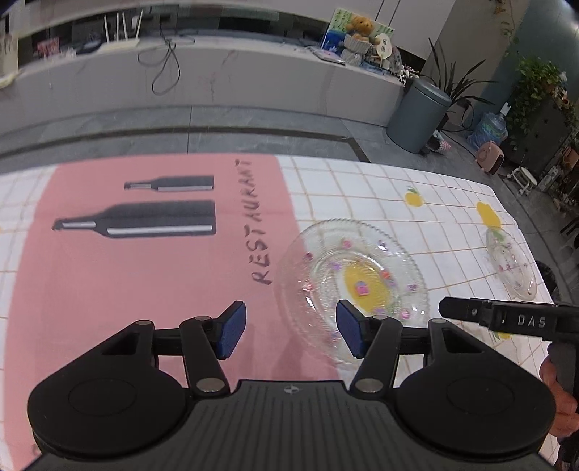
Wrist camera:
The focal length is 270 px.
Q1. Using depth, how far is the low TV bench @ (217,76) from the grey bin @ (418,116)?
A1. 101.5 cm.

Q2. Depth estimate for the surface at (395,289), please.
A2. 25.6 cm.

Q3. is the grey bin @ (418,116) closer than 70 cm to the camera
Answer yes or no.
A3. No.

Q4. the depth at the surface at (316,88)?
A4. 117.0 cm.

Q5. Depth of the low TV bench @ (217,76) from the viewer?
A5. 100.5 cm.

